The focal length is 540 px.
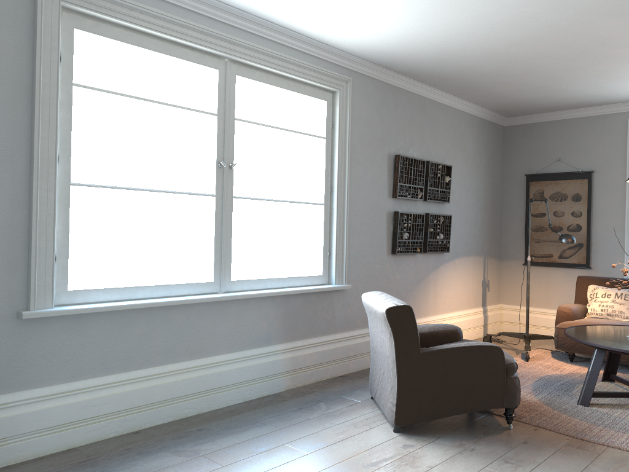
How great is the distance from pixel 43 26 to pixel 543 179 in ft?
18.6

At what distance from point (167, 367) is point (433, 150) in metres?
3.63

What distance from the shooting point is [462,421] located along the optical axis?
3573mm

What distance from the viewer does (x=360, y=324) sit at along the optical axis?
4.92 meters

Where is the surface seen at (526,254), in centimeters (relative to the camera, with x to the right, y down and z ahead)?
(265, 27, 679)

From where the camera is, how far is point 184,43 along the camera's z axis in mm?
3543

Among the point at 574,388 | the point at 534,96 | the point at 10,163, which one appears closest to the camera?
the point at 10,163

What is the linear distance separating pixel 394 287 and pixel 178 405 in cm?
252

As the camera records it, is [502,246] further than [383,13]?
Yes

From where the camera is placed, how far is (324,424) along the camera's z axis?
3.46 meters

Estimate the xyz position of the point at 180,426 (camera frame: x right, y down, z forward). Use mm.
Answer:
(-825, 1199, 3363)

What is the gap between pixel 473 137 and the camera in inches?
253

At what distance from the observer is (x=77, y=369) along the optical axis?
3053 millimetres

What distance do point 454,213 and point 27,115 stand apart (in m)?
4.52

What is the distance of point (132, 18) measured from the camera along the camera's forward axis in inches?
128

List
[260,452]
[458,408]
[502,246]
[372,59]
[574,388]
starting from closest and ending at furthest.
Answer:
[260,452], [458,408], [574,388], [372,59], [502,246]

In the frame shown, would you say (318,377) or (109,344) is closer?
(109,344)

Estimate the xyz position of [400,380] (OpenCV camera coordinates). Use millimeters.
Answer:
(525, 898, 3316)

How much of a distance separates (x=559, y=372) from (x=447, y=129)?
2729 millimetres

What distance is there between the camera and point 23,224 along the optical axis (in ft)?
9.30

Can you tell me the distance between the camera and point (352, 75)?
4.78 m

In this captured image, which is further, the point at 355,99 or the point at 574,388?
the point at 355,99

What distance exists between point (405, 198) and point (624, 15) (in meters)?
2.32
